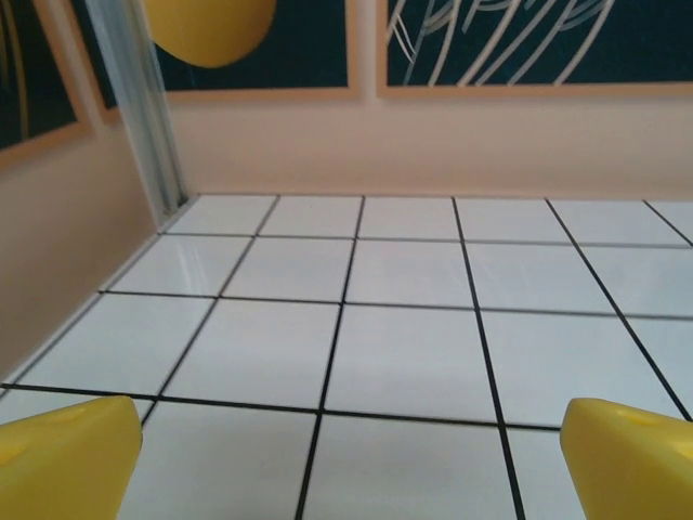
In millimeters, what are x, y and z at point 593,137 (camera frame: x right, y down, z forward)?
(271, -136, 462)

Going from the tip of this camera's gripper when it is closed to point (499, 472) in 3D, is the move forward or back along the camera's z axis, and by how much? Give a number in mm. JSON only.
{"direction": "forward", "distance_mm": 114}

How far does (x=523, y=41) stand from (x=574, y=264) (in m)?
0.233

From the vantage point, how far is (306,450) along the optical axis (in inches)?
8.79

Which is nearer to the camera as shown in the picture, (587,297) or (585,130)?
(587,297)

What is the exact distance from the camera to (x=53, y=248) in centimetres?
37.8

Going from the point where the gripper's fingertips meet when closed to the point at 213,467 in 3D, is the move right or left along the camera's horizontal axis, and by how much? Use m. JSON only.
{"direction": "left", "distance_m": 0.068}

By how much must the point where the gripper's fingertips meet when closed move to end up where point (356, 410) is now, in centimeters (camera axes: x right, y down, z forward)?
(0.6, 5.0, 15.0)

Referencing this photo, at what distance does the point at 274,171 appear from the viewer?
53.4 cm

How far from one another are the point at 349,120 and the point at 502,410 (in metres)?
0.360

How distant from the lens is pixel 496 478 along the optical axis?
0.673ft

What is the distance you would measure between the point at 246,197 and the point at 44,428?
446 millimetres

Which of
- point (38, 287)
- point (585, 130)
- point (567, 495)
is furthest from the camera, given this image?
point (585, 130)

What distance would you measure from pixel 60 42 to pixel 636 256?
0.550 metres

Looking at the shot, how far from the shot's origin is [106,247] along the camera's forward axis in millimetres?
445

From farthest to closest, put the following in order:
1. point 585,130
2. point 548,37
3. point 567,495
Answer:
point 585,130 → point 548,37 → point 567,495

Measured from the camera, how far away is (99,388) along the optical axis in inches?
10.41

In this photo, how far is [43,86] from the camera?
375 mm

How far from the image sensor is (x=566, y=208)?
447 millimetres

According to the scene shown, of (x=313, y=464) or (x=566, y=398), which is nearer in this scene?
(x=313, y=464)

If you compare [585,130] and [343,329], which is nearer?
[343,329]

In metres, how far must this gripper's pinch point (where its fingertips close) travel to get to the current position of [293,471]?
0.141

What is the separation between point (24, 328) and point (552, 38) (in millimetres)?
541

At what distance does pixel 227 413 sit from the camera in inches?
9.64

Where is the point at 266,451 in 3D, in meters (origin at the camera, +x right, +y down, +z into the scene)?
(-0.041, 0.099, 0.223)

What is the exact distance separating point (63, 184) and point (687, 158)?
0.637 m

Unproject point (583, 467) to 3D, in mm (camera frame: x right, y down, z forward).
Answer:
(49, 42, 87)
